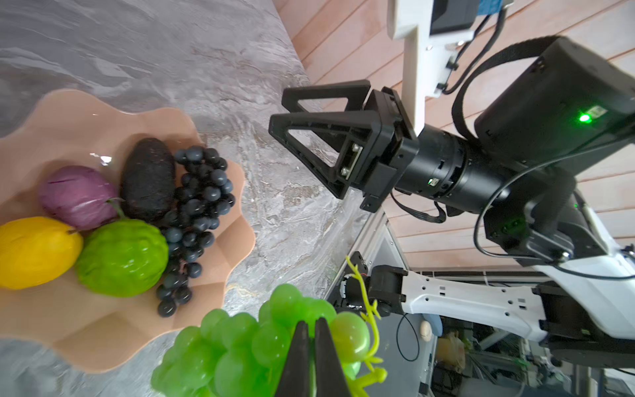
**Given the spot at pixel x=343, y=238 and the spot at pixel x=514, y=246, return the one farther from the camera. Reply in plain English.**
The farther one is the spot at pixel x=343, y=238.

**Check whether the distance from the camera to the spot at pixel x=151, y=320 is below 0.2 m. Return a boolean.**
False

**From this vantage point, how far off is the spot at pixel x=476, y=275? Use metres. Reply in plain English.**
The camera is 0.670 m from the spot at pixel x=476, y=275.

